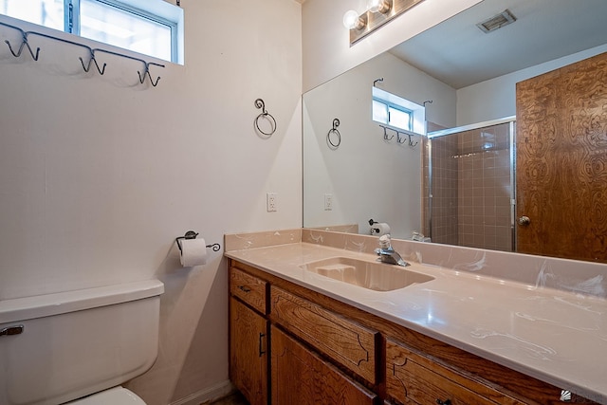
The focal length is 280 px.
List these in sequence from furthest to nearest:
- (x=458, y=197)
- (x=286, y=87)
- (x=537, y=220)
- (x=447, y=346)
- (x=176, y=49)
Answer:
(x=286, y=87), (x=176, y=49), (x=458, y=197), (x=537, y=220), (x=447, y=346)

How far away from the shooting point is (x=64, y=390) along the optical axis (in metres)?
1.02

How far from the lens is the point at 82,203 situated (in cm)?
121

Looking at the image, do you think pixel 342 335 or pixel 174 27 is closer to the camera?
pixel 342 335

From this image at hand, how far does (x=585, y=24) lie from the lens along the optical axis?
0.91 metres

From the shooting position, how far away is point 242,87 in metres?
1.69

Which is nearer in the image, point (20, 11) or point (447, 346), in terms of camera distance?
point (447, 346)

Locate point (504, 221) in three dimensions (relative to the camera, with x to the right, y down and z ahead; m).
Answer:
(0.80, 0.08, 1.11)

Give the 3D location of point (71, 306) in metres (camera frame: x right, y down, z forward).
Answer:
(-0.87, 0.39, 1.04)

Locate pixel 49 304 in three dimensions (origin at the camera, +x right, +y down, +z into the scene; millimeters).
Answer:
(-924, 373, 1009)

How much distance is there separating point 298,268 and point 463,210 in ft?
2.55

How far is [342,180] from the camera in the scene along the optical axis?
1838 mm

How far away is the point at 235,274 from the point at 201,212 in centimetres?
39

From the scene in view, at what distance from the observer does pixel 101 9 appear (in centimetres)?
137

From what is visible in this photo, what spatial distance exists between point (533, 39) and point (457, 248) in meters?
0.84

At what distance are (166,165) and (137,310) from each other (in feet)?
2.28

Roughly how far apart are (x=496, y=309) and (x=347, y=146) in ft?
4.20

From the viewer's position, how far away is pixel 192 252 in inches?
53.6

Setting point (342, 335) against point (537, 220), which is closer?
point (342, 335)

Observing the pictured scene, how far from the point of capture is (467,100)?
121 cm

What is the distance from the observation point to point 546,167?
100cm

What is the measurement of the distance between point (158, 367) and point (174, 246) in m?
0.62

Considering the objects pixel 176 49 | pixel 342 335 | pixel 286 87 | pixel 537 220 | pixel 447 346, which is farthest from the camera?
pixel 286 87
